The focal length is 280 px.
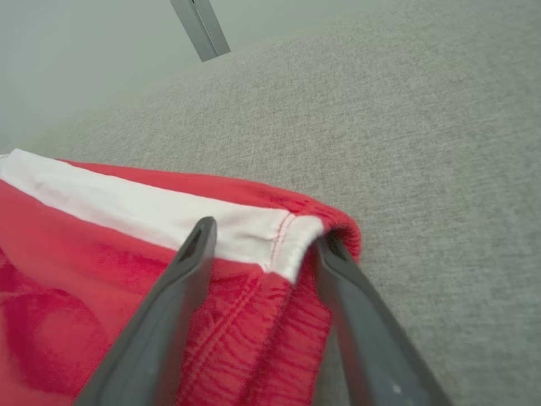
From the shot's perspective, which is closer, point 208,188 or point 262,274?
point 262,274

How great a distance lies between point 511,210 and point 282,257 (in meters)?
0.081

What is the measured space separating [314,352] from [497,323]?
5.4 centimetres

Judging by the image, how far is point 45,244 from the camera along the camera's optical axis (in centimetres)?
14.7

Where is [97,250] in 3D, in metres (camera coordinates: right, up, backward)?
(-0.090, -0.025, -0.137)

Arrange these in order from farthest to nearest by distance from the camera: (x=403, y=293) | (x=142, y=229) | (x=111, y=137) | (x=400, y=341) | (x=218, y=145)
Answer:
(x=111, y=137)
(x=218, y=145)
(x=142, y=229)
(x=403, y=293)
(x=400, y=341)

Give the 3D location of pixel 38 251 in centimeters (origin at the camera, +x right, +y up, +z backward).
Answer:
(-13.0, -2.8, -14.5)

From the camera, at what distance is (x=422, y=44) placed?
174 mm

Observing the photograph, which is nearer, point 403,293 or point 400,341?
point 400,341

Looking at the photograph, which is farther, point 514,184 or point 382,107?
point 382,107

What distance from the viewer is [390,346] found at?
63mm

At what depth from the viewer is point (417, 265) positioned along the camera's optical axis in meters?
0.099

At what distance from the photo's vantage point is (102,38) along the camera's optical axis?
0.582 m

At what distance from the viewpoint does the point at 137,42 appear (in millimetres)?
587

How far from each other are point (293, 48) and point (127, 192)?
180 mm

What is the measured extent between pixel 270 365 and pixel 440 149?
110mm

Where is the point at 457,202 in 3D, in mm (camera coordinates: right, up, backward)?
(69, 0, -107)

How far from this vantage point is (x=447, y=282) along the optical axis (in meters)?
0.094

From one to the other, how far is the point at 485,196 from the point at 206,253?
0.103 meters

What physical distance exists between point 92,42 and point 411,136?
73.2 cm

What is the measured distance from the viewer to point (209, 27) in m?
0.561

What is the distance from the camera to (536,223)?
0.095 meters

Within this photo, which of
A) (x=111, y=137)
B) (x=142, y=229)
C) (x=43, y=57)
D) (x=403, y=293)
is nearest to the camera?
(x=403, y=293)
